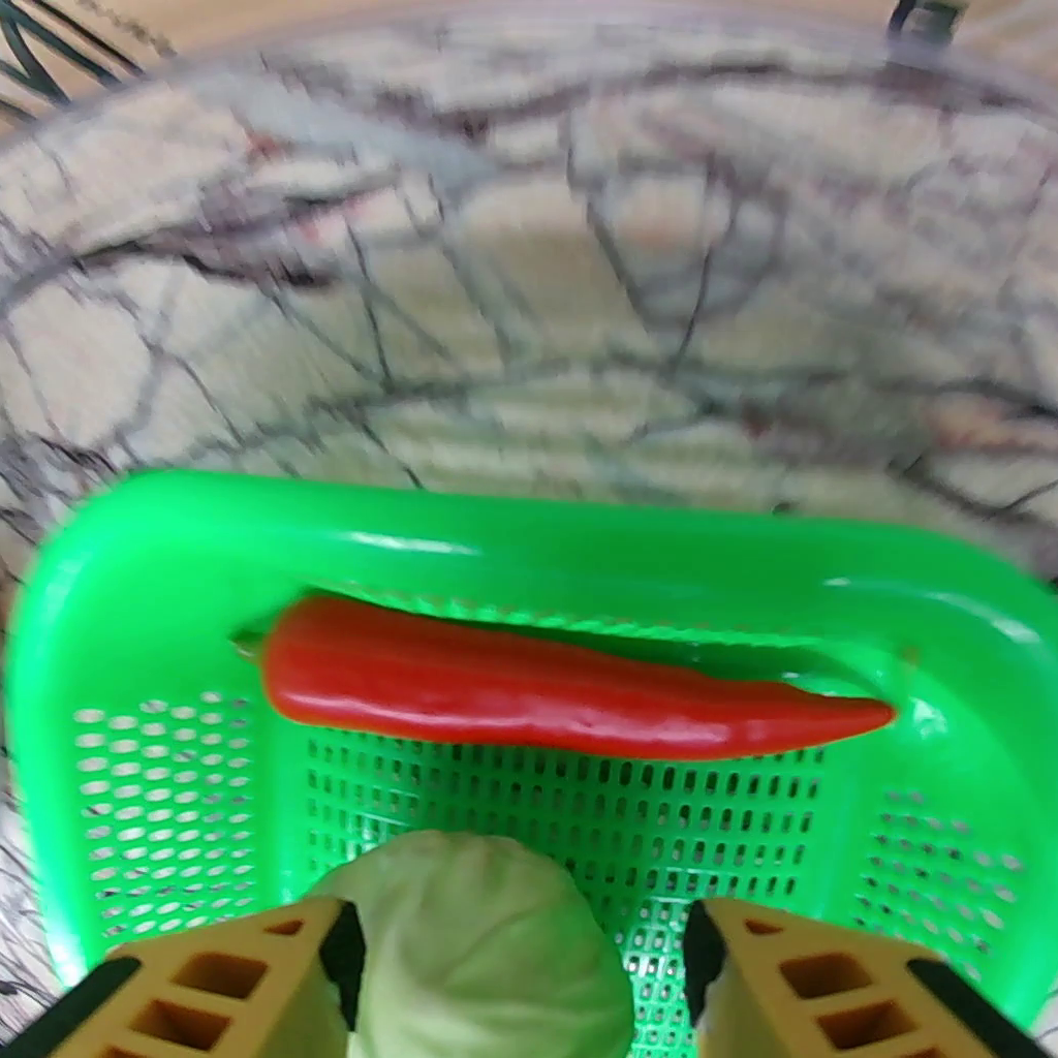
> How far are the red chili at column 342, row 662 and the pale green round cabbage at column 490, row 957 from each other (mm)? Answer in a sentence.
Going straight from the red chili at column 342, row 662 to the pale green round cabbage at column 490, row 957 covers 88 millimetres.
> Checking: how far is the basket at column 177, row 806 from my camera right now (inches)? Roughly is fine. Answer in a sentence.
In this image, the depth of the basket at column 177, row 806 is roughly 7 inches.
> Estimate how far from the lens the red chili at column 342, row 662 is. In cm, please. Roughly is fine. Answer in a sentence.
The distance between the lens and the red chili at column 342, row 662 is 18 centimetres.
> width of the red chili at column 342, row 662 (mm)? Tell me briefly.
The red chili at column 342, row 662 measures 28 millimetres across.
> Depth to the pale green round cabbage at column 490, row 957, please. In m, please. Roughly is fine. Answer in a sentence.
Along the camera's viewing axis, the pale green round cabbage at column 490, row 957 is 0.14 metres out.
